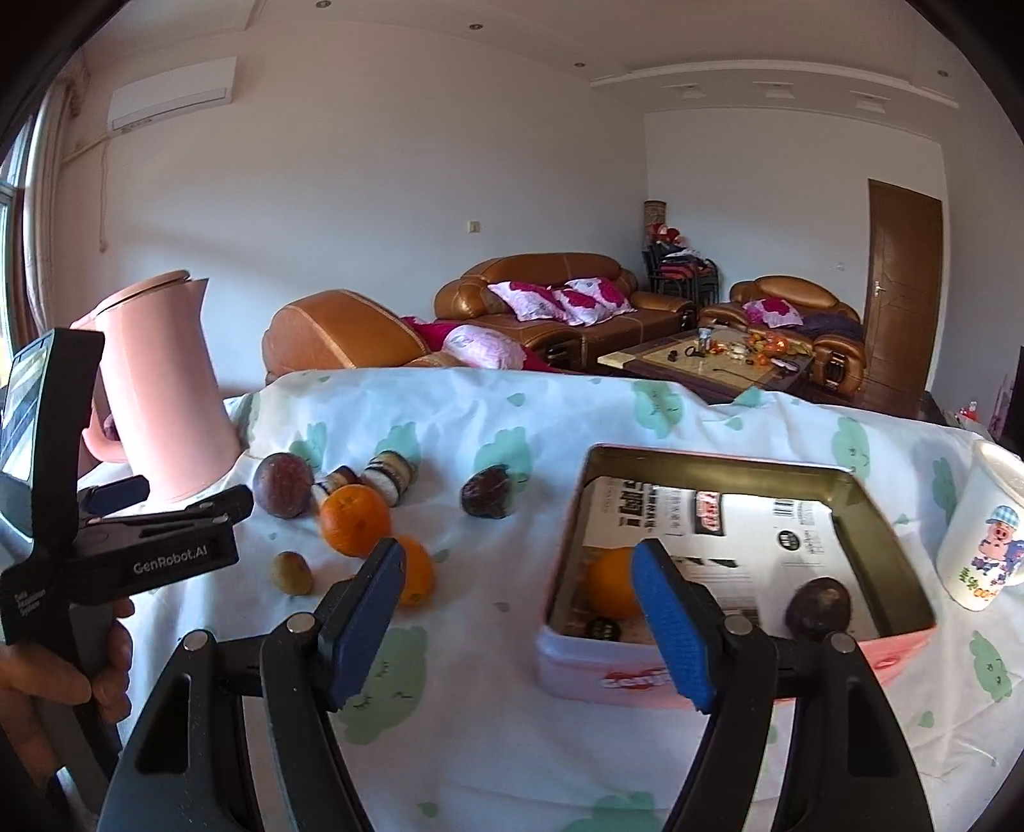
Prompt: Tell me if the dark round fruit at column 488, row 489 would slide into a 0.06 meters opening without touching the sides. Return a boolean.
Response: True

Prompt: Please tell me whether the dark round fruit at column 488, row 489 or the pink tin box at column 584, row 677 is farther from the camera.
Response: The dark round fruit is further.

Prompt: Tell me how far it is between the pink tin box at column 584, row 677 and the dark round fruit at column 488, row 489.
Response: 0.140 meters

